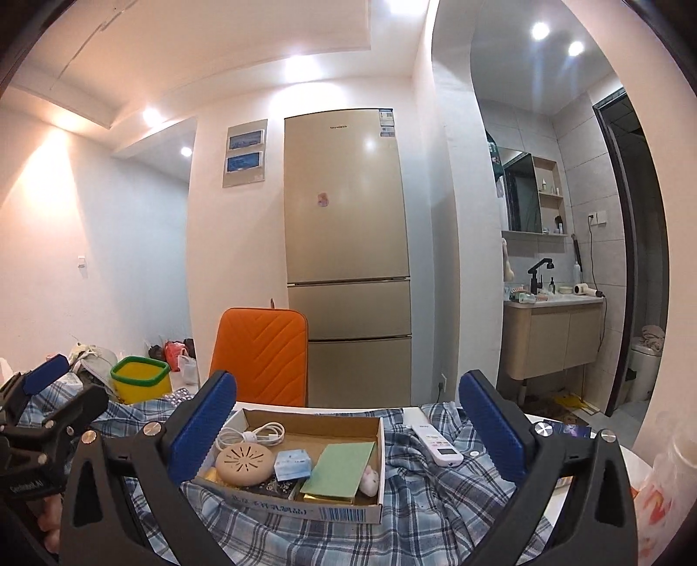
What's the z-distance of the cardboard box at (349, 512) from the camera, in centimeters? 21.0 centimeters
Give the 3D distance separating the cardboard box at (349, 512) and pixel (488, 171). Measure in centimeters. 140.2 centimeters
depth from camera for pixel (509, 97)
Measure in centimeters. 133.5 centimeters
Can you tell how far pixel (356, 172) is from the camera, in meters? 1.068 meters
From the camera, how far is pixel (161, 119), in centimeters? 156.8 centimeters
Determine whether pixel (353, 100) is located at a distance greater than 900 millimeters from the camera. yes
